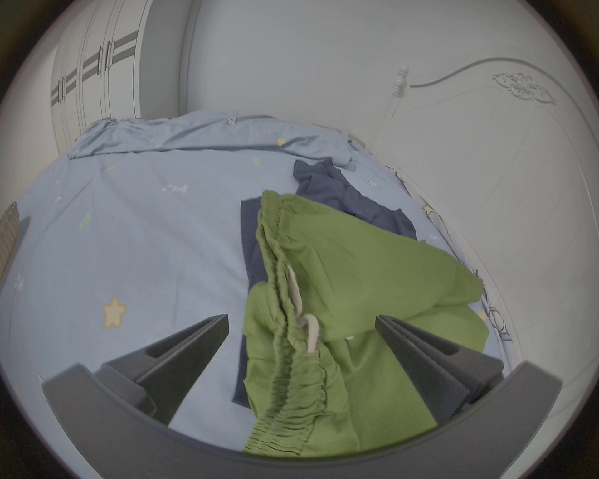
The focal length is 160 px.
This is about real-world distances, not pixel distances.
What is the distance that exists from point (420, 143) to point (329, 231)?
0.666 metres

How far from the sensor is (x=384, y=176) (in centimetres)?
56.6

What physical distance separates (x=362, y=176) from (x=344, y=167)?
7.0 cm

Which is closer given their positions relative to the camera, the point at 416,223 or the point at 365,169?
the point at 416,223

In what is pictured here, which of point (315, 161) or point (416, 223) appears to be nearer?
point (416, 223)

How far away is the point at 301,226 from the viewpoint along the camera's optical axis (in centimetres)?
21.7

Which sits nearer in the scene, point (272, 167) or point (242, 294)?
point (242, 294)

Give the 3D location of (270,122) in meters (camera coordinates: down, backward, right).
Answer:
(-0.423, -0.499, -0.105)

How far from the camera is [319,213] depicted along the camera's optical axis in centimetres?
24.5

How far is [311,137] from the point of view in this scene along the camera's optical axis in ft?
1.603

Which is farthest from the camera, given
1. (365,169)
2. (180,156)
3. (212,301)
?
(365,169)

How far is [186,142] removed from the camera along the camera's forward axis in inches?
14.93

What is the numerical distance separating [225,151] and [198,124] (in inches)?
6.82

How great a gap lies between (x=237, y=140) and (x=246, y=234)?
38.2cm

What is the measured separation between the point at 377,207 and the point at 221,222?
0.326 metres

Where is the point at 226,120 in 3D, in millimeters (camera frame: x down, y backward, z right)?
(-410, -449, -248)

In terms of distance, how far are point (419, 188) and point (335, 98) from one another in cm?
108.0

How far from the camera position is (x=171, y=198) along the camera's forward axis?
235 mm

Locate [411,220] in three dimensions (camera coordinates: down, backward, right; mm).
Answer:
(-54, -386, 306)

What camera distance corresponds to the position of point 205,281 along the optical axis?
6.37 inches

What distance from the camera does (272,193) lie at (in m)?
0.224

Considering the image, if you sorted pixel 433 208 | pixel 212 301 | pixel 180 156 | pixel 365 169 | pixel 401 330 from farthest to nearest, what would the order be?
pixel 365 169 > pixel 433 208 > pixel 180 156 > pixel 212 301 > pixel 401 330

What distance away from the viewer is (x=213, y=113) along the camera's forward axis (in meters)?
0.530
